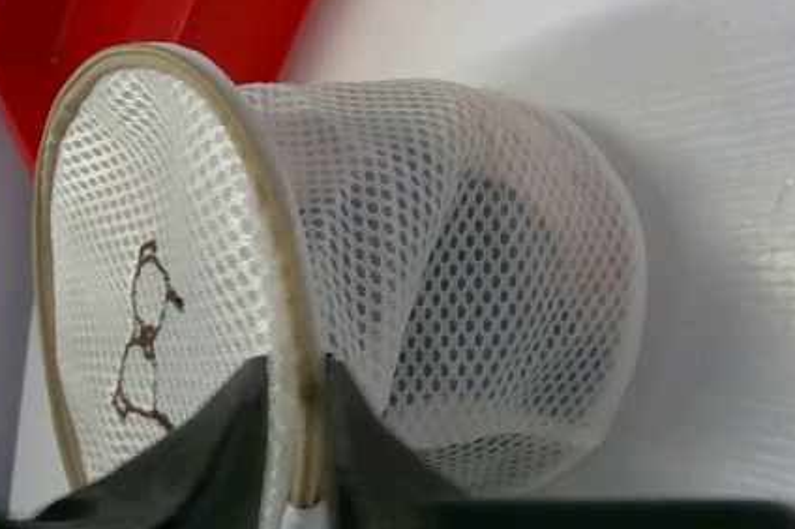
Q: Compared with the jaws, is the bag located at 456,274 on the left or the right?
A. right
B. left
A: A
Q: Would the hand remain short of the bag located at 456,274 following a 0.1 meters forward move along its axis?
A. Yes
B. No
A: B
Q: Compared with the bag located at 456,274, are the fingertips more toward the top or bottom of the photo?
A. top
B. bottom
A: B
